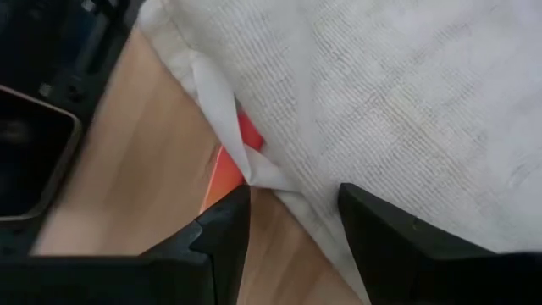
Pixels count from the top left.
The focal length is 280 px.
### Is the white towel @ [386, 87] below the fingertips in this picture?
No.

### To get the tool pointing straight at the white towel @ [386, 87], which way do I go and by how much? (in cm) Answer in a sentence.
Jog 3.8 cm to the right and 4.1 cm up.

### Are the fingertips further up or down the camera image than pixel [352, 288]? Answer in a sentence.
In the camera image, the fingertips appear further up.

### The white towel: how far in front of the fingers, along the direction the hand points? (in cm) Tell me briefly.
2.0 cm.

